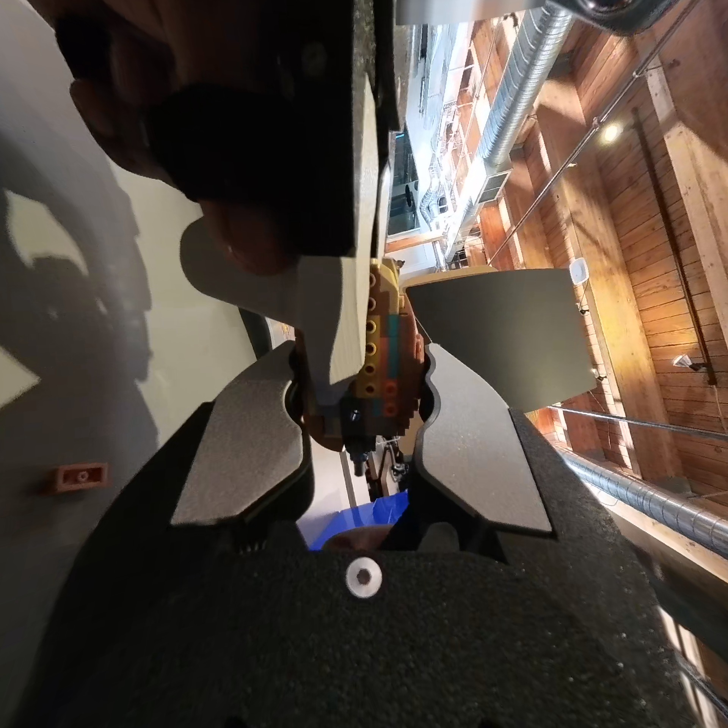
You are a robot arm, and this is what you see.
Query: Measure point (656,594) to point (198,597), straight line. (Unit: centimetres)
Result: 372.7 centimetres
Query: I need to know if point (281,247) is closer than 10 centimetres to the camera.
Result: yes
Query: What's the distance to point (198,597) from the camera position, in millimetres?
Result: 47 millimetres
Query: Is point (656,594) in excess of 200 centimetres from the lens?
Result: yes
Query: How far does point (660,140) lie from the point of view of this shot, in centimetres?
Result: 251.0 centimetres
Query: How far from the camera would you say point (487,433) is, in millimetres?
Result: 83 millimetres
